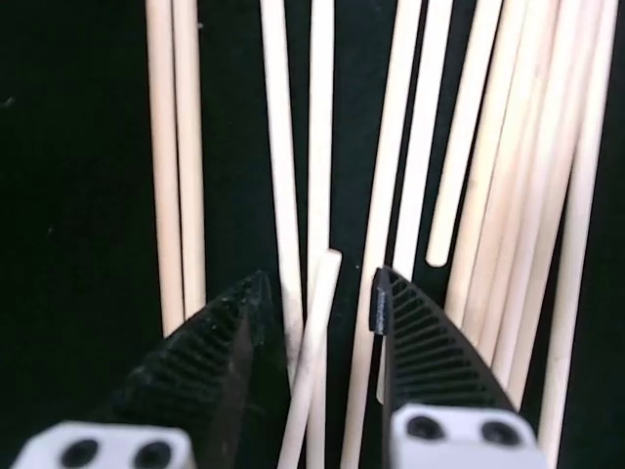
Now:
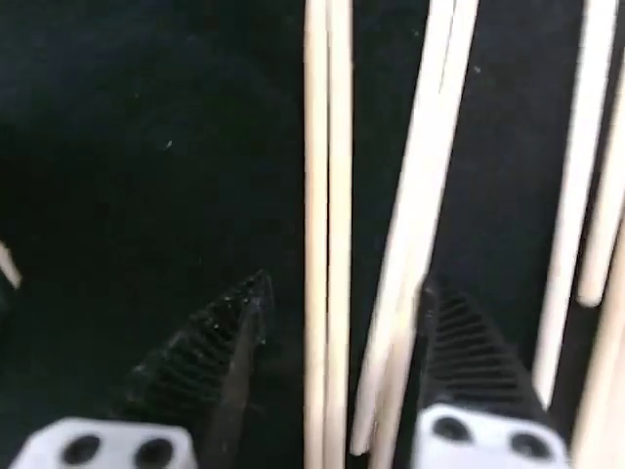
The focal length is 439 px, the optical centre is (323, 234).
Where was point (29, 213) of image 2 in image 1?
out of view
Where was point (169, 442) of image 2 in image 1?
on the gripper
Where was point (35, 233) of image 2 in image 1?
out of view
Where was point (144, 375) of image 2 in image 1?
on the gripper
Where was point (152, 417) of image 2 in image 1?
on the gripper
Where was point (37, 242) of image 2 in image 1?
out of view
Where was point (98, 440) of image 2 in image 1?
on the gripper
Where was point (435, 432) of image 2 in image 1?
on the gripper
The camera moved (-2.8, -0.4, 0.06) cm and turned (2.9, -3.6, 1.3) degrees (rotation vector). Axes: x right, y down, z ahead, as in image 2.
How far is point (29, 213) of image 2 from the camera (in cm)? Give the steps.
Same point in image 1: out of view, so can't triangulate
Estimated depth ≈ 12.4 cm
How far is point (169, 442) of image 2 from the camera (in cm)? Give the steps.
Same point in image 1: it moves with the camera, so can't triangulate
Estimated depth ≈ 7.3 cm
